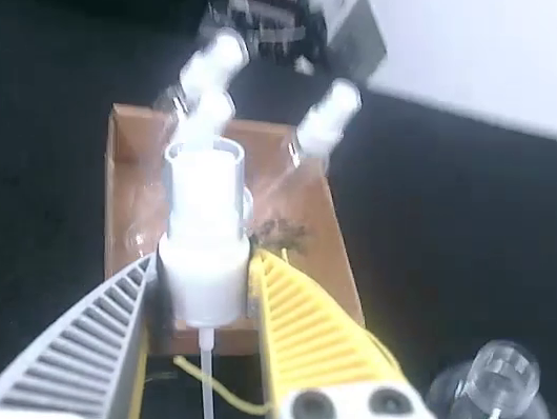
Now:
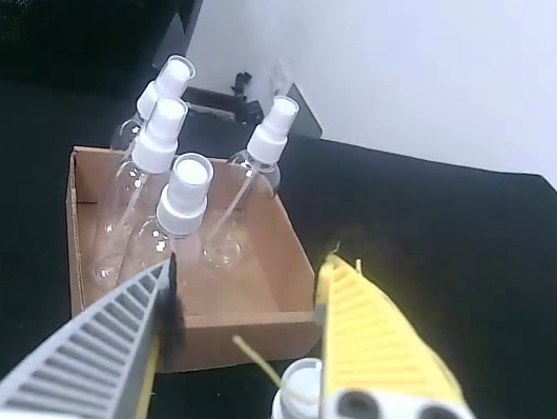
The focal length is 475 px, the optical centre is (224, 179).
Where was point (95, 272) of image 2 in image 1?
[129, 238]
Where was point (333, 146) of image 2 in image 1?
[395, 98]
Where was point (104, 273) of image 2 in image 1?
[139, 240]
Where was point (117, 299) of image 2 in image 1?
on the gripper
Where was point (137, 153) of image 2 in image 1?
[176, 145]
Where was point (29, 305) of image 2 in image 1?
[65, 270]
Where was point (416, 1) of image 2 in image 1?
out of view
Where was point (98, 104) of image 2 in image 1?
[145, 39]
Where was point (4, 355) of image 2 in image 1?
[40, 321]
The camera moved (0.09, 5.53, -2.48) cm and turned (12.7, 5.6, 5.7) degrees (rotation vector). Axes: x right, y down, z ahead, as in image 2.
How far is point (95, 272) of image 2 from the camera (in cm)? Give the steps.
In image 1: (129, 238)
Lens distortion: small
Corrected for the turn = (129, 238) rotated by (-12.7, -5.6, -5.7) degrees = (85, 365)
Disparity in y = 365 − 272 = 93 px
Pixels from centre = 365 − 179 = 186 px
Depth = (focal length × move down − pixels from centre × move ahead) ÷ disparity = (475 × 5.53 − 186 × (-2.48)) ÷ 93 = (2626.75 − (-461.28)) ÷ 93 = 3088.03 ÷ 93 = 33.2 cm
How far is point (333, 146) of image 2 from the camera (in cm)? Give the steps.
In image 1: (395, 98)
Lens distortion: small
Corrected for the turn = (395, 98) rotated by (-12.7, -5.6, -5.7) degrees = (339, 191)
Disparity in y = 191 − 146 = 45 px
Pixels from centre = 191 − 179 = 12 px
Depth = (focal length × move down − pixels from centre × move ahead) ÷ disparity = (475 × 5.53 − 12 × (-2.48)) ÷ 45 = (2626.75 − (-29.76)) ÷ 45 = 2656.51 ÷ 45 = 59.0 cm
